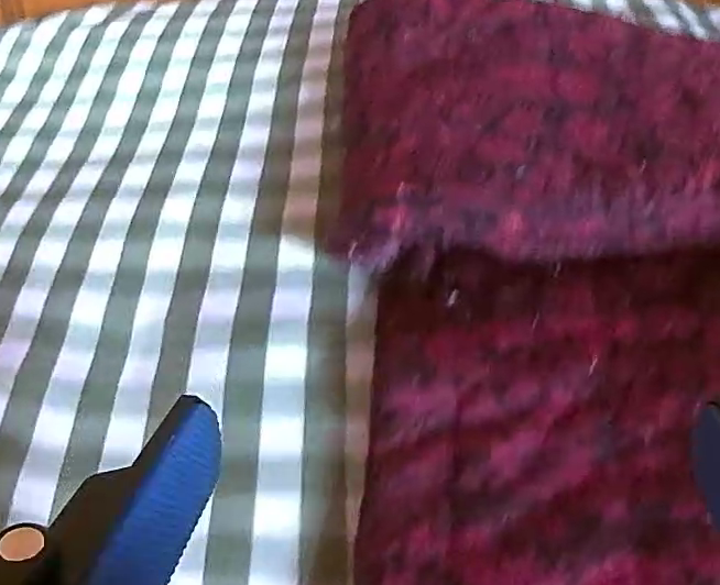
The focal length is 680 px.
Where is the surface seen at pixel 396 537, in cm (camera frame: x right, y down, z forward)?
(0.9, 7.1, 19.0)

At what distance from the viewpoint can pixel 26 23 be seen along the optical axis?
1.438ft

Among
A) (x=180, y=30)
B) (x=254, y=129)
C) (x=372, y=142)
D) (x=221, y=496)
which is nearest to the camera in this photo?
(x=221, y=496)

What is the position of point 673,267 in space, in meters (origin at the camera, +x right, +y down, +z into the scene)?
(0.121, -0.008, 0.246)

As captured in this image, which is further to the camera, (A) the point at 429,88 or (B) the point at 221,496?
(A) the point at 429,88

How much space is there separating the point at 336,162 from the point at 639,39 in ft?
0.52

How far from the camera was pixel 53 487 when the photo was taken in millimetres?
216

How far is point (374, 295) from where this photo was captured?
27.1 centimetres

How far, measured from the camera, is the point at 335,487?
0.22 metres

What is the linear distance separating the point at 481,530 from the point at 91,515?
13.4 centimetres

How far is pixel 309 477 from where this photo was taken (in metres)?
0.22

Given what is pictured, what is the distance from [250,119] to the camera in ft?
1.17

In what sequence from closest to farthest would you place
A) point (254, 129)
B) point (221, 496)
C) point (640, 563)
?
point (640, 563), point (221, 496), point (254, 129)

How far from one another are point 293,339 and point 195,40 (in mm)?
248

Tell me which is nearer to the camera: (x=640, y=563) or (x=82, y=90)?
(x=640, y=563)

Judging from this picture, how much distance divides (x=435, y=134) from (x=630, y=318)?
0.335 ft

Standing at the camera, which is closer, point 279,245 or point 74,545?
point 74,545

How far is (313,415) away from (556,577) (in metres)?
0.10

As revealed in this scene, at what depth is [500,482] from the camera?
0.20 m

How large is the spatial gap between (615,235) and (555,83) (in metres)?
0.08

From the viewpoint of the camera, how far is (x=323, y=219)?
0.30 meters

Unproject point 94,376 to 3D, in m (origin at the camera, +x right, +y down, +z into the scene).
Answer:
(-0.104, 0.034, 0.250)

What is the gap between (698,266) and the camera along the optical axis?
24.5 centimetres
